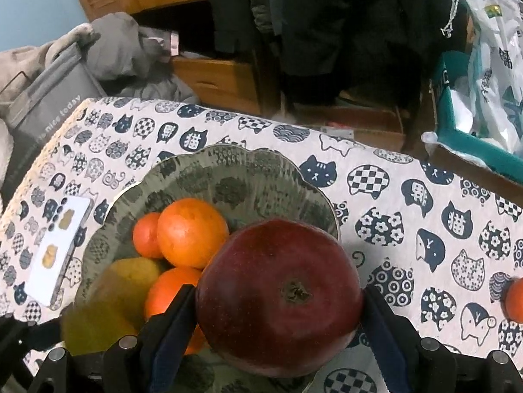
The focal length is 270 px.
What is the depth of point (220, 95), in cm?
78.3
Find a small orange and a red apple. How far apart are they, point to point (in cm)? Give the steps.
Small orange: at (193, 231), depth ≈ 19.8 cm
Red apple: at (279, 296), depth ≈ 8.8 cm
Gap across the image ≈ 6.8 cm
Depth gap = 19.8 - 8.8 = 11.0 cm
Distance = sqrt(gap across the image^2 + depth gap^2) = sqrt(6.8^2 + 11.0^2) = 12.9 cm
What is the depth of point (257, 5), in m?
0.380
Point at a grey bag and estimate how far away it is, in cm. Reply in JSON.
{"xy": [68, 91], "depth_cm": 36.8}
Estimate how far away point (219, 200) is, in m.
0.274
